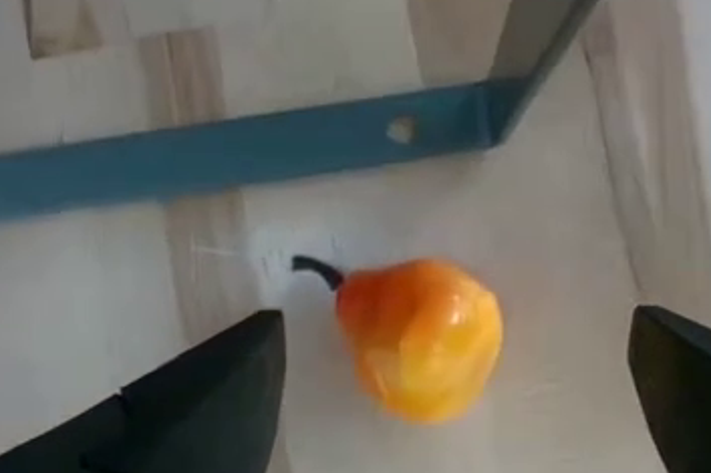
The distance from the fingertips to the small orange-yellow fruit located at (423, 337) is 12 mm.
